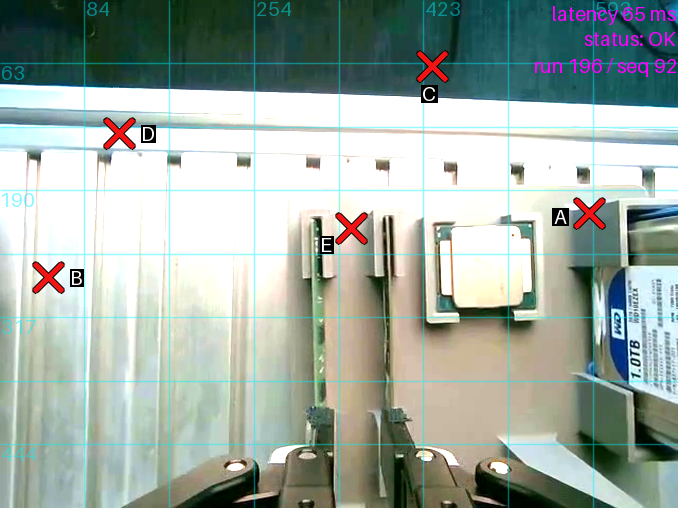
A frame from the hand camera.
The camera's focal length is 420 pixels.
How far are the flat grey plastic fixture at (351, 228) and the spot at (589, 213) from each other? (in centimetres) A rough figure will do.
13
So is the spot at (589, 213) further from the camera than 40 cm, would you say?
no
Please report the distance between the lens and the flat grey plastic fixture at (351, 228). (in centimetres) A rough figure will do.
23
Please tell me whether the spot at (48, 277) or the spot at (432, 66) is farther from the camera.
spot at (432, 66)
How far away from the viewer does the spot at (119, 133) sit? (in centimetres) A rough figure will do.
24
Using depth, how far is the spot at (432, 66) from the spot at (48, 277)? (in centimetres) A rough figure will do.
113
